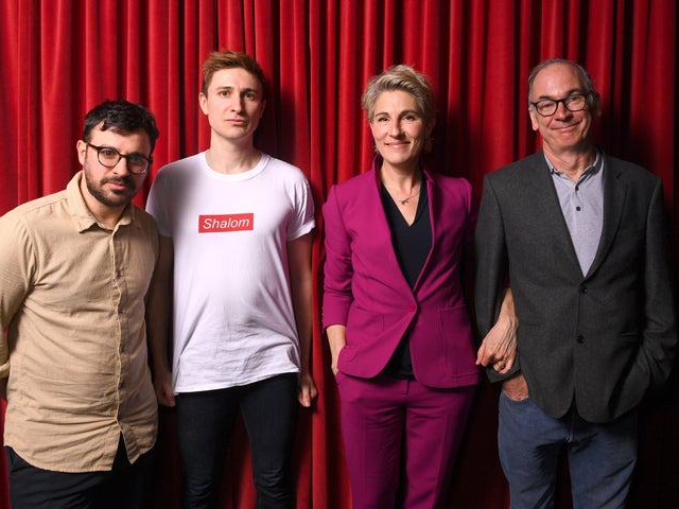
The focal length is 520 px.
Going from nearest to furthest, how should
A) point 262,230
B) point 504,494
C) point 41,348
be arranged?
point 41,348 → point 262,230 → point 504,494

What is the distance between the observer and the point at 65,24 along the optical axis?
6.57 feet

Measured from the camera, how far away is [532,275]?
1569mm

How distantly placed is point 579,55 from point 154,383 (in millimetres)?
2040

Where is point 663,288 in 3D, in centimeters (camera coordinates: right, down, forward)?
(96, 10, 157)

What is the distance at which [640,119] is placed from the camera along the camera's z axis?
2006 millimetres

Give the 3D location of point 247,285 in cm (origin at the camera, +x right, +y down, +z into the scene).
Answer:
(-31, 11, 176)

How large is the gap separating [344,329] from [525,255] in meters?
0.65

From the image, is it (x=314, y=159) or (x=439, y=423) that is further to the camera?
(x=314, y=159)

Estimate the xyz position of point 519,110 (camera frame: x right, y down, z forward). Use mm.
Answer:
(696, -556, 2032)

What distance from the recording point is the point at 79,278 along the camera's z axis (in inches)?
58.0

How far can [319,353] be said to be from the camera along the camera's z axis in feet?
6.69

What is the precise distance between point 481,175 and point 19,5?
1.92 metres

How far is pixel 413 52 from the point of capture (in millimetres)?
2033

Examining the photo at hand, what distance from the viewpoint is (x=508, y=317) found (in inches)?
65.2

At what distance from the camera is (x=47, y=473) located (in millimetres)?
1452

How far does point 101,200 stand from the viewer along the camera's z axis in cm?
150

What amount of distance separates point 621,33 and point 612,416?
1.42 meters

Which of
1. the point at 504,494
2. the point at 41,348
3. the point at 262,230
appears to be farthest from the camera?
the point at 504,494

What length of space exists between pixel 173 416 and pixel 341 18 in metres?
1.69

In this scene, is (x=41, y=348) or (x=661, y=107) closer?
(x=41, y=348)

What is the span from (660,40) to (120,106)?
6.27 feet
